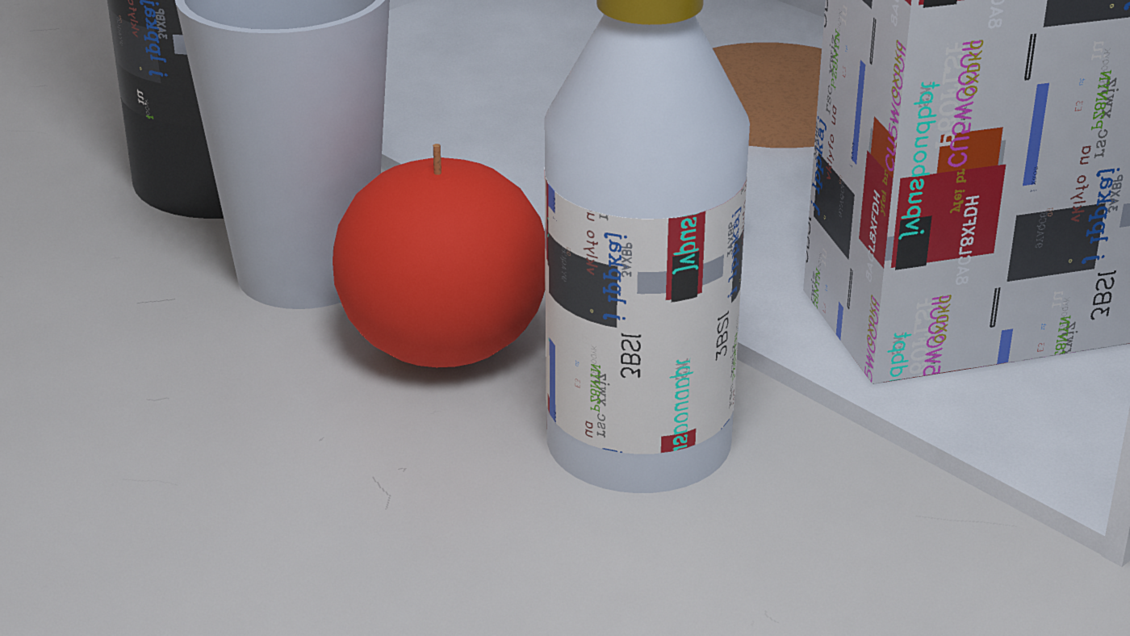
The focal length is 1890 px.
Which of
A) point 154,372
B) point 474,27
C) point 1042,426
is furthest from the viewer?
point 474,27

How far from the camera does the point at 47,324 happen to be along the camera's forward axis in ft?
2.19

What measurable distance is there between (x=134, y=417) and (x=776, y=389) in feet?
0.70

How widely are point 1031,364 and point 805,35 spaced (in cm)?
27.8

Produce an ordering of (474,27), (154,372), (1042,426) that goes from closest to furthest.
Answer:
1. (1042,426)
2. (154,372)
3. (474,27)

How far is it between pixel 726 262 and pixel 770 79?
279 millimetres

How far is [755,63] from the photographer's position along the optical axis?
83.0cm

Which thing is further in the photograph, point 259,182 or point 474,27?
point 474,27

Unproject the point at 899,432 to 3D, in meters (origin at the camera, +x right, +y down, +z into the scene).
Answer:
(0.107, 0.036, 0.602)

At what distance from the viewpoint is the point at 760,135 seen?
0.77 m

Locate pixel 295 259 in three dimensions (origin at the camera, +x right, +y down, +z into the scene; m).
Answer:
(-0.095, -0.021, 0.663)

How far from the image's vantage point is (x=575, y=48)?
0.85 meters

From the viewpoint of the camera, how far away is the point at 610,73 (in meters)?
0.53

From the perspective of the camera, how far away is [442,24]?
2.878ft

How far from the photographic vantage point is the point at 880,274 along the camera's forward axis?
0.60 meters

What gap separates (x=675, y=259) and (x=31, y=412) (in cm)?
22.8

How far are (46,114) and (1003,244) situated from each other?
1.389 ft

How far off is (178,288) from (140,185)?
7.3cm

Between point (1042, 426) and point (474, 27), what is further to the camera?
point (474, 27)

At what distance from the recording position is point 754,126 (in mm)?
777

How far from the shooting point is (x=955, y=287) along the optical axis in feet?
2.00

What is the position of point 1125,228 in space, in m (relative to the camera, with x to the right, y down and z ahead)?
(0.183, -0.029, 0.616)

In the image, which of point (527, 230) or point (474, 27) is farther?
point (474, 27)
